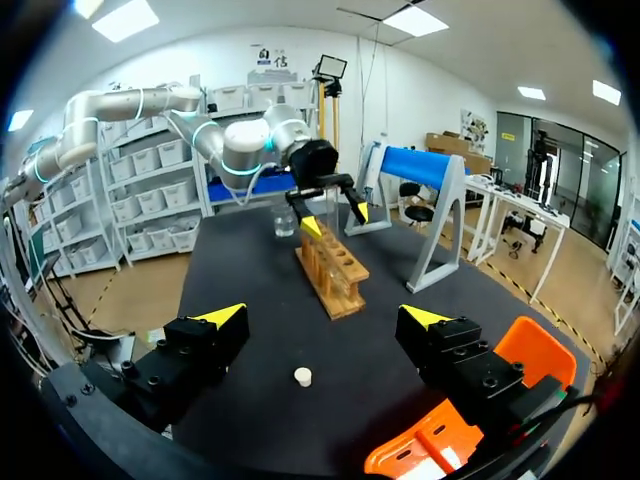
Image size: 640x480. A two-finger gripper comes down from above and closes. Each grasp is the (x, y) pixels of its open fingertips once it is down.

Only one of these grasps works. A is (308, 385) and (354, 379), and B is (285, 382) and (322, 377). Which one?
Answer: B

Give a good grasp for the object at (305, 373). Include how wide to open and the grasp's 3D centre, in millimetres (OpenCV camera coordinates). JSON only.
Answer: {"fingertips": [[289, 383], [318, 377]], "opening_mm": 42, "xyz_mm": [-28, 201, 237]}

